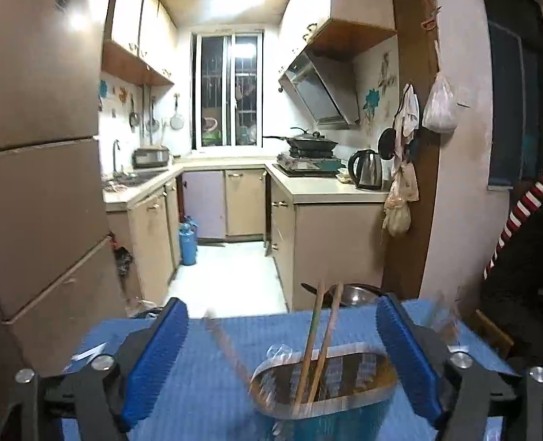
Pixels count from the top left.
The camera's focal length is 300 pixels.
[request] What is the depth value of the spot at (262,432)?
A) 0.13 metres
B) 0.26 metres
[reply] B
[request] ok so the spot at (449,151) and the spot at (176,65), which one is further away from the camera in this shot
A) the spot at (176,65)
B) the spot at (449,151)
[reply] A
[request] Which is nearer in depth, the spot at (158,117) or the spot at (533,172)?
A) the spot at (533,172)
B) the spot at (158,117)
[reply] A
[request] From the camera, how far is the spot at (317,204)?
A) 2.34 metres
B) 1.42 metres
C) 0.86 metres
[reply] B
